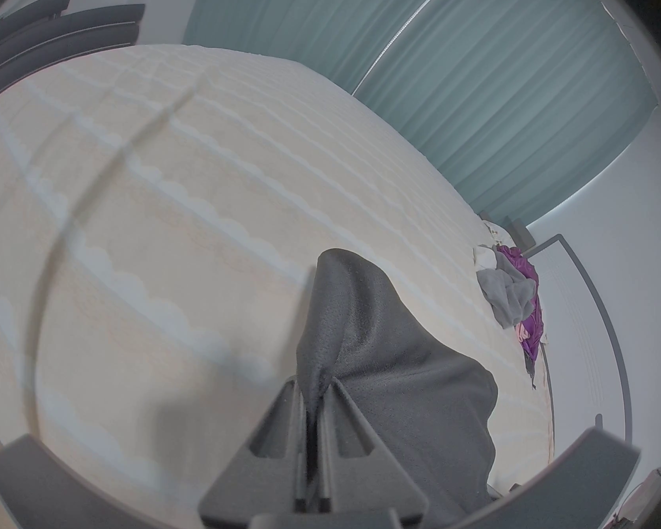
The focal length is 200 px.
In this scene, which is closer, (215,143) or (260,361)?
(260,361)

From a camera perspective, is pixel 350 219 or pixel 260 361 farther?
pixel 350 219

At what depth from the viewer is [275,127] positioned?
25.6cm

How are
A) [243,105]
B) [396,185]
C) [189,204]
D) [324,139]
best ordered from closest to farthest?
[189,204] → [243,105] → [324,139] → [396,185]

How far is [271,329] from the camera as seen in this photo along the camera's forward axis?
0.12 meters

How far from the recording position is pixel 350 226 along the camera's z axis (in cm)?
22.5

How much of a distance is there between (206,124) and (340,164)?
0.19m

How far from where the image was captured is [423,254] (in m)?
0.30

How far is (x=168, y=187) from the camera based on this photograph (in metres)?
0.12

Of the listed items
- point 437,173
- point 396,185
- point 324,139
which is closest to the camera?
point 324,139

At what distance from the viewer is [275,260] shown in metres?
0.15

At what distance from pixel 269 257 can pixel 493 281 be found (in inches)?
19.92

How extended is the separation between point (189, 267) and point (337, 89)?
113.4 cm

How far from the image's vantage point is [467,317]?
0.983 feet

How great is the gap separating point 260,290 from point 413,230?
0.909 ft

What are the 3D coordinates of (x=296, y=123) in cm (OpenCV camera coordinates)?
(-5.2, -23.4, 29.8)

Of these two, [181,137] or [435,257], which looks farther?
[435,257]

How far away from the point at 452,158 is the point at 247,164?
5.151 ft

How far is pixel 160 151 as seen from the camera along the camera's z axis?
5.23 inches

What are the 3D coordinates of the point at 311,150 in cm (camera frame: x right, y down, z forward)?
(-2.5, -16.3, 27.1)

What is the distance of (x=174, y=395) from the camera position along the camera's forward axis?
0.07 m

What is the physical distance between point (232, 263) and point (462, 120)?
1625 mm

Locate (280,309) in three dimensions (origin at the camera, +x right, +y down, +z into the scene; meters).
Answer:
(-0.034, 0.030, 0.132)
